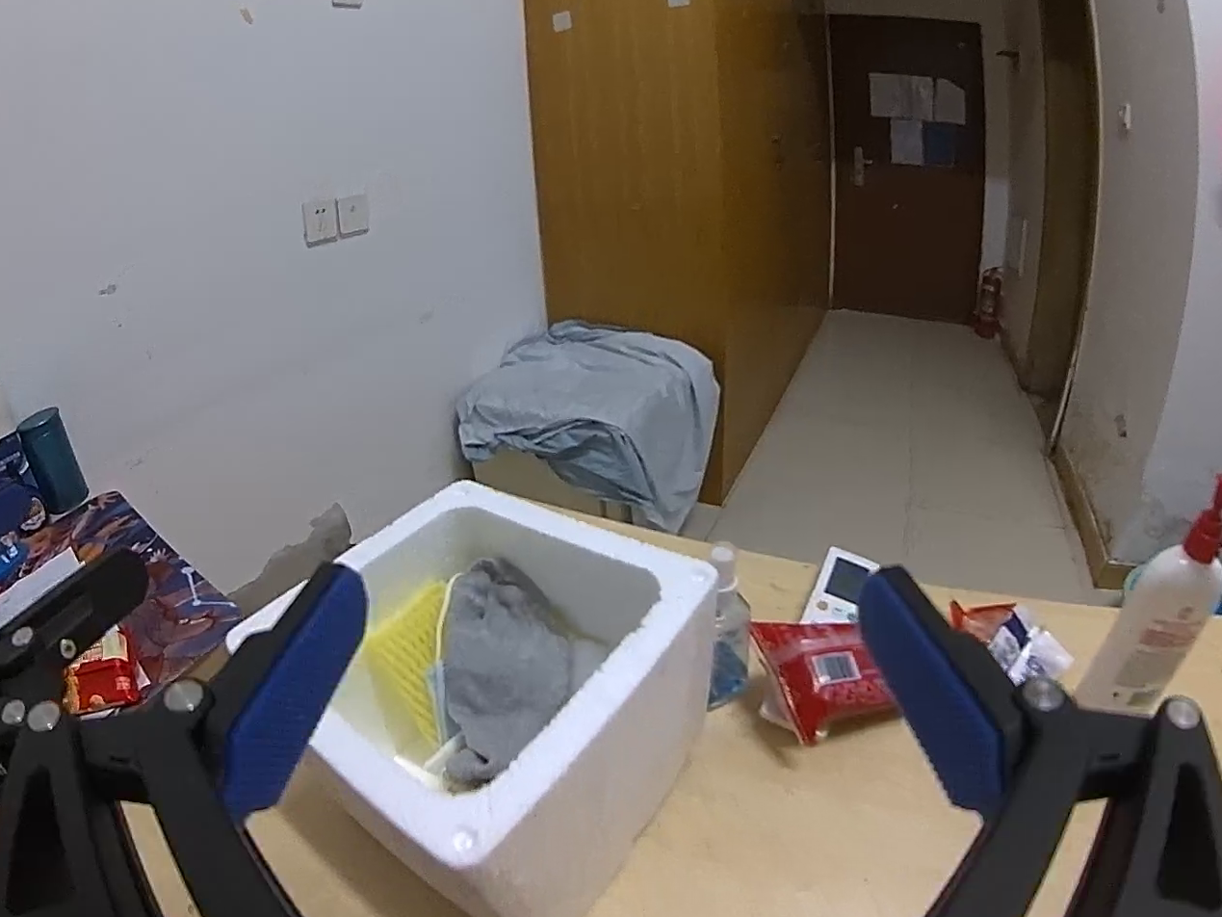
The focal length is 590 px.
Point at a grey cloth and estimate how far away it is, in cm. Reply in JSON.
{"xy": [617, 409], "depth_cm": 138.3}
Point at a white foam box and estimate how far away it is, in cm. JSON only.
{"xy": [526, 849], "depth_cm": 15.9}
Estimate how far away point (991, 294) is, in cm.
313.6
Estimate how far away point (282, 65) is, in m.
0.893
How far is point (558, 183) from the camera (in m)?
1.685
